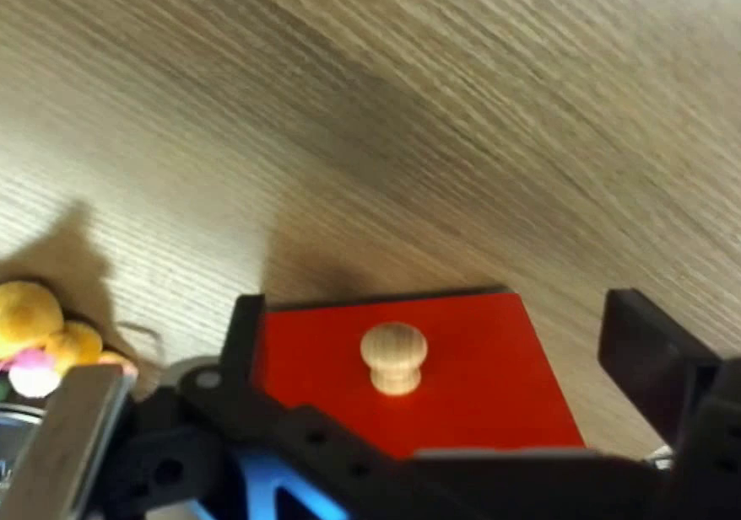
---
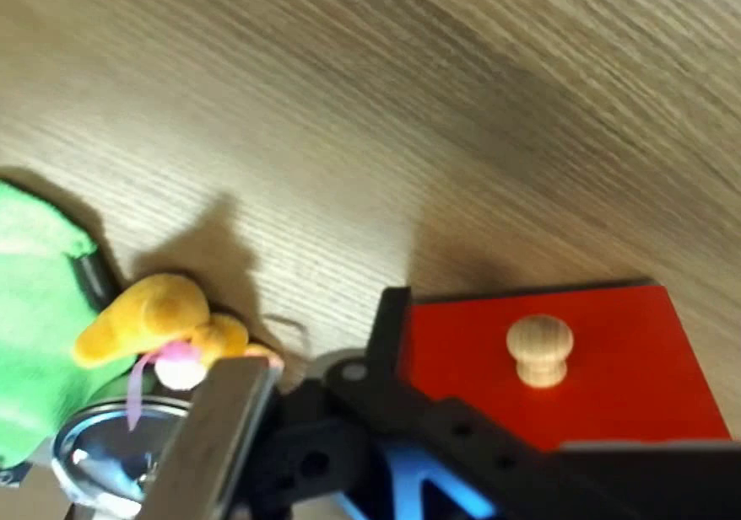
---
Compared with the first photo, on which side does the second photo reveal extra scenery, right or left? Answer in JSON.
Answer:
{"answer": "left"}
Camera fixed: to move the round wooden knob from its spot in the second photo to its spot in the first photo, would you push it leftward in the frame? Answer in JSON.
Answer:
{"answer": "yes"}
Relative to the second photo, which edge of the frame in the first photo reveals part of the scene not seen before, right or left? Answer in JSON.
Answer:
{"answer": "right"}
